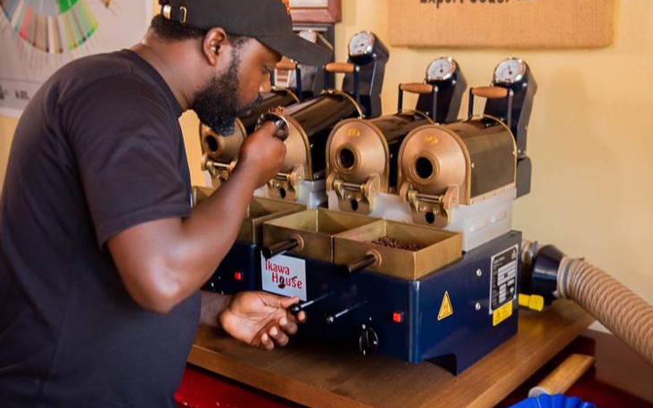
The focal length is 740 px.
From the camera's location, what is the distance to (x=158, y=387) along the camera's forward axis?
3.81 ft

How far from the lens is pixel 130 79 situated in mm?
1000

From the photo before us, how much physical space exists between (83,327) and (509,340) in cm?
88

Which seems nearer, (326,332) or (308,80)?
(326,332)

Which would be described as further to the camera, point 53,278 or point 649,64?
point 649,64

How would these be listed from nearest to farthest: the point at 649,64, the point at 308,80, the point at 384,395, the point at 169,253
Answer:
the point at 169,253
the point at 384,395
the point at 649,64
the point at 308,80

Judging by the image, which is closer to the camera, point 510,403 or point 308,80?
point 510,403

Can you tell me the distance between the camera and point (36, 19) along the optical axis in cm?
284

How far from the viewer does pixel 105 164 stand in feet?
2.99

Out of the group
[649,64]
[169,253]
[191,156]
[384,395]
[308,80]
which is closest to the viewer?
[169,253]

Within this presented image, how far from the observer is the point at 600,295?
150 cm

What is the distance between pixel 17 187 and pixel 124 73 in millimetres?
239

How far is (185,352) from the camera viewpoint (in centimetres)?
120

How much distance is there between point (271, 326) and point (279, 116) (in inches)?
15.4

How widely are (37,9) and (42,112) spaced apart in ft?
6.67

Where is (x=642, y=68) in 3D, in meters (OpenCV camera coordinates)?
(0.68, -0.29, 1.58)

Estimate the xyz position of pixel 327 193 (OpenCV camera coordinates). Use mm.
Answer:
(3, -23, 1556)

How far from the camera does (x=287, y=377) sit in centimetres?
139

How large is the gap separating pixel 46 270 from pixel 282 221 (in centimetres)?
56

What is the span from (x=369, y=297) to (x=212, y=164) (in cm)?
56

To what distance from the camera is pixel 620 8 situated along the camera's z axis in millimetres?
1587

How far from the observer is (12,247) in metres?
1.09

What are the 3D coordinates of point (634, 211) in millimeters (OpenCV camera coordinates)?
(694, 16, 1661)
